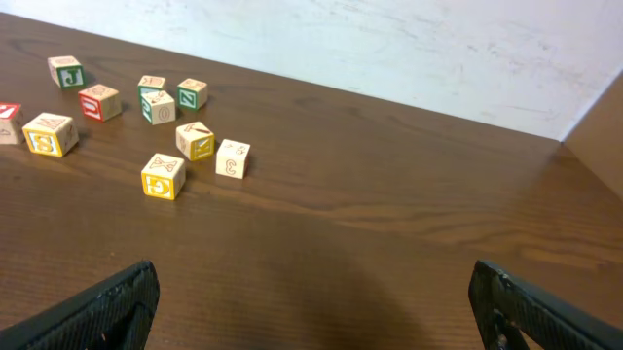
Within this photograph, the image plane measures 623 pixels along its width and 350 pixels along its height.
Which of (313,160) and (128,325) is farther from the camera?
(313,160)

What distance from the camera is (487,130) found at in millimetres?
604

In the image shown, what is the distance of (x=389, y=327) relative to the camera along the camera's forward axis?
256 mm

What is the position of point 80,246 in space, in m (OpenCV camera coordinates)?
(-0.183, 0.058, 0.251)

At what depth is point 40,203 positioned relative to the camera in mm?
273

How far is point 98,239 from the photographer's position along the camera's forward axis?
0.848 ft

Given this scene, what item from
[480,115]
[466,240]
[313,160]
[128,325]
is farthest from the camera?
[480,115]

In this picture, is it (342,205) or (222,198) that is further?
(342,205)

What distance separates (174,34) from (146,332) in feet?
1.884

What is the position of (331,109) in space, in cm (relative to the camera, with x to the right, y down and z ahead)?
(3.8, -10.7, 52.8)

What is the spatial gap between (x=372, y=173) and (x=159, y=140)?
26.6 centimetres

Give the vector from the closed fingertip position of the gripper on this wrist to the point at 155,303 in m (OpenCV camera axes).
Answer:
(-0.046, 0.004, 0.000)

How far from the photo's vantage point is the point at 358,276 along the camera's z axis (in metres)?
0.287

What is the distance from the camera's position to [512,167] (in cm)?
51.1

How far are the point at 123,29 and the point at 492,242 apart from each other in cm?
65.7

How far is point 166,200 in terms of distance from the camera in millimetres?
305

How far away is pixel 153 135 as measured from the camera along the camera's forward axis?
0.376m

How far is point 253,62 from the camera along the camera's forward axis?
1.886 ft

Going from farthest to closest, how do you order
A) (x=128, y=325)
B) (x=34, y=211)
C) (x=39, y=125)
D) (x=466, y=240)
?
(x=466, y=240)
(x=39, y=125)
(x=34, y=211)
(x=128, y=325)

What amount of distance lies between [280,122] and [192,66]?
0.207 meters

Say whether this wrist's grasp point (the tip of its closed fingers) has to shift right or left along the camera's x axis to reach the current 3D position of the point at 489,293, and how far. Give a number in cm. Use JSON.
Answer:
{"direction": "right", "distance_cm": 5.0}

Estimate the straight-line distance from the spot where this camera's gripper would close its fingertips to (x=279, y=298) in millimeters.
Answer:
174

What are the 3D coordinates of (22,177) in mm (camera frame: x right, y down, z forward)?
(-264, 4, 289)

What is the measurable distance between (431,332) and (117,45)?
0.623m

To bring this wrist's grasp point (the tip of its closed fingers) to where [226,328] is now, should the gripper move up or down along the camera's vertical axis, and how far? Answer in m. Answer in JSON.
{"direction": "down", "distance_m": 0.078}

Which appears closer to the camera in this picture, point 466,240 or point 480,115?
point 466,240

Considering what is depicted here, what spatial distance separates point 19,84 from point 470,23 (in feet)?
2.174
